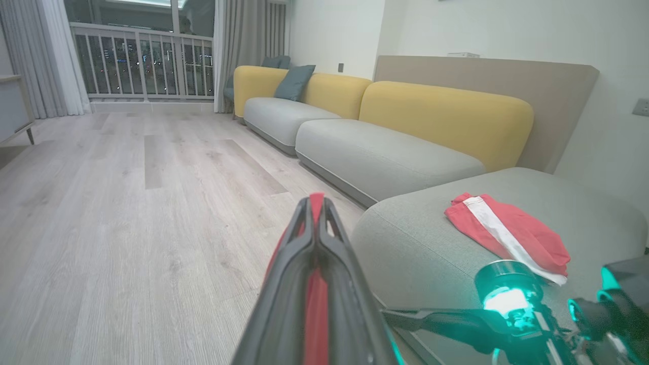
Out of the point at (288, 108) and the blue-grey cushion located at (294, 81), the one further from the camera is the blue-grey cushion located at (294, 81).
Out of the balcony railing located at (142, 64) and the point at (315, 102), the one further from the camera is the balcony railing located at (142, 64).
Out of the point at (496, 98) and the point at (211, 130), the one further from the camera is the point at (211, 130).
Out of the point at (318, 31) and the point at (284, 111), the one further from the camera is the point at (318, 31).
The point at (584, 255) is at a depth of 1.8ft.
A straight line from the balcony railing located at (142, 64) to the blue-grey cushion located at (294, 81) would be 7.3ft long.
